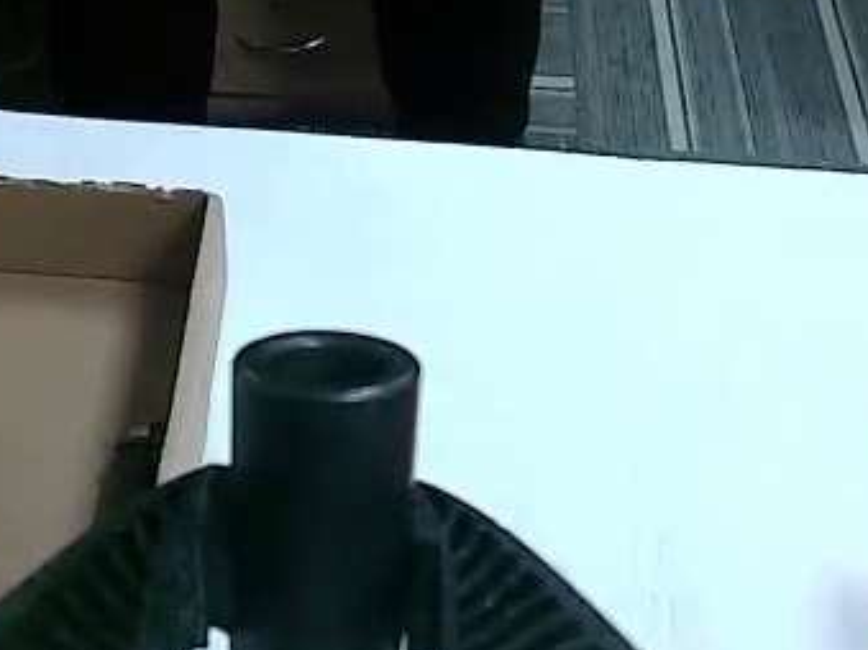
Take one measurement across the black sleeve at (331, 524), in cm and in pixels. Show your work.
Actual span ~ 2.3 cm
Edge pixels: (226, 515), (412, 531)
Span in the image = sqrt((412 - 226)**2 + (531 - 515)**2) = 187 px
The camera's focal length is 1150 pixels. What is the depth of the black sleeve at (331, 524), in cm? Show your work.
Depth = focal length * actual span / span in the image = 1150 * 2.3 / 187 = 14.1 cm
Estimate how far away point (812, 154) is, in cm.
132.4
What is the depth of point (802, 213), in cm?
44.7
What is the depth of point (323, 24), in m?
1.258
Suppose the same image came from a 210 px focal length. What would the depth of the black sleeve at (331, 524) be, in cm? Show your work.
Depth = focal length * actual span / span in the image = 210 * 2.3 / 187 = 2.6 cm
